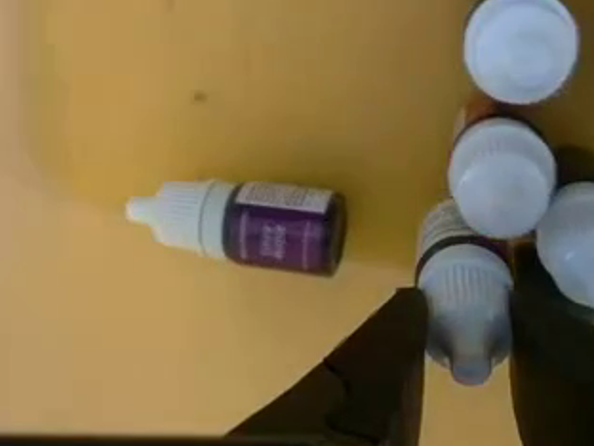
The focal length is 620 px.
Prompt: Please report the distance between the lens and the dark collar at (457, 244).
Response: 10.6 centimetres.

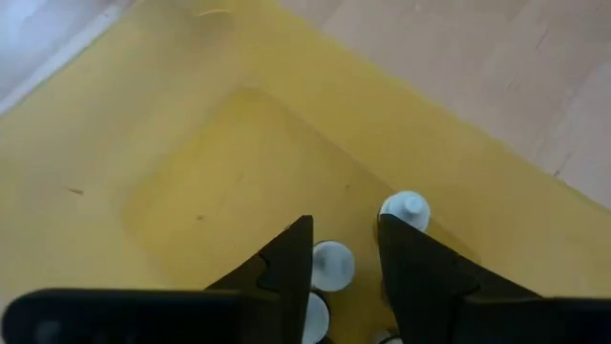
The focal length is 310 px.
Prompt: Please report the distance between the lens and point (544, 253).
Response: 13.9 centimetres.

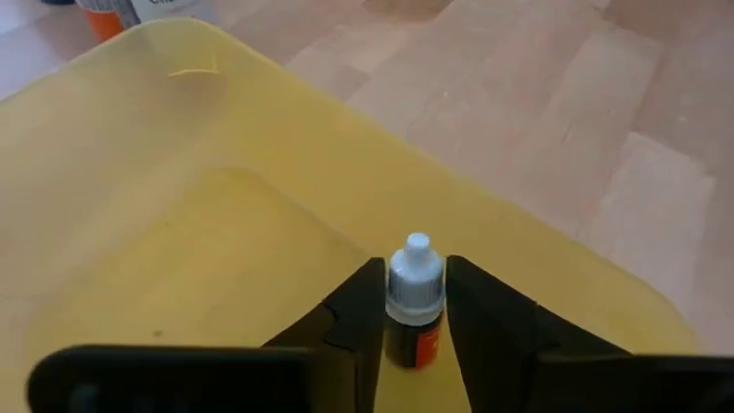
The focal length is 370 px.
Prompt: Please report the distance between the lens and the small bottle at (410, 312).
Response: 9.7 centimetres.

